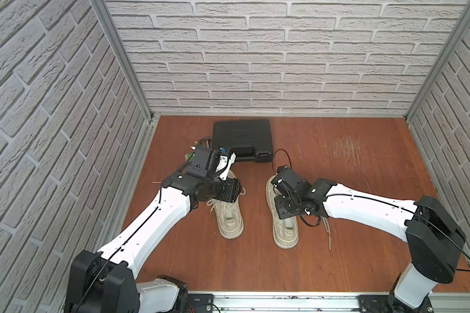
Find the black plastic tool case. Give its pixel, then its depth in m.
(247, 138), 1.101 m
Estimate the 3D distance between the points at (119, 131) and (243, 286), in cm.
71.3
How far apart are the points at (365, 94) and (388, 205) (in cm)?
77.2
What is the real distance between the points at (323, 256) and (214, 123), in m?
0.649
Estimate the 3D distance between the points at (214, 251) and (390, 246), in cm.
55.9
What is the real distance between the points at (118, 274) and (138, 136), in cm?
89.1
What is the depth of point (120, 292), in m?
0.394
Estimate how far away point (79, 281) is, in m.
0.411
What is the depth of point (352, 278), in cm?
81.6
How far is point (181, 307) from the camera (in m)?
0.664
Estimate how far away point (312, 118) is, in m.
1.230
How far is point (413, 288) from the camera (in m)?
0.588
